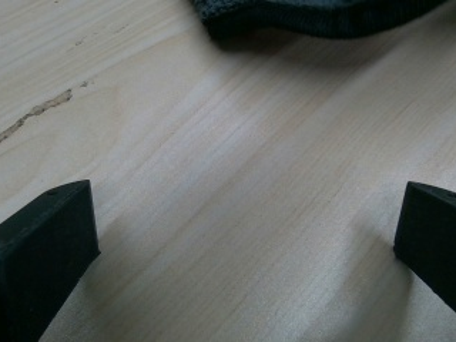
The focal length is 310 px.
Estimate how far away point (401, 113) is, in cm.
12.0
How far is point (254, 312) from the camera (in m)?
0.088
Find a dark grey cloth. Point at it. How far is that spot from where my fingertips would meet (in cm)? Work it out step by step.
Where the fingertips would meet: at (246, 188), depth ~ 11.2 cm
Dark grey cloth: at (321, 17), depth ~ 11.4 cm
Forward = object depth - fingertip depth = 11.4 - 11.2 = 0.2 cm
Right of the fingertips ~ 2.8 cm
Down from the fingertips ~ -6.3 cm
Straight-line distance = sqrt(forward**2 + right**2 + down**2) = sqrt(0.2**2 + 2.8**2 + (-6.3)**2) = 6.9 cm
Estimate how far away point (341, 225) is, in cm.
10.0
